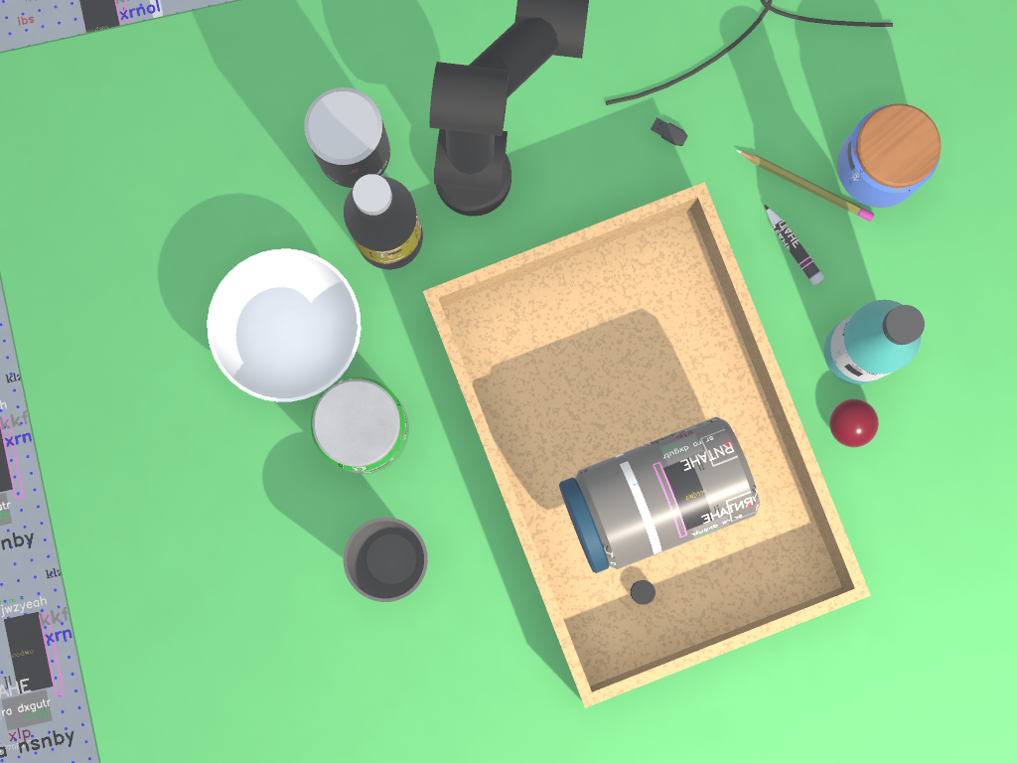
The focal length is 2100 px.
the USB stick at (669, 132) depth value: 1.9 meters
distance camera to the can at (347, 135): 1.8 meters
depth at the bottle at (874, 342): 1.7 meters
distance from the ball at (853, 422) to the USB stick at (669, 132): 0.3 meters
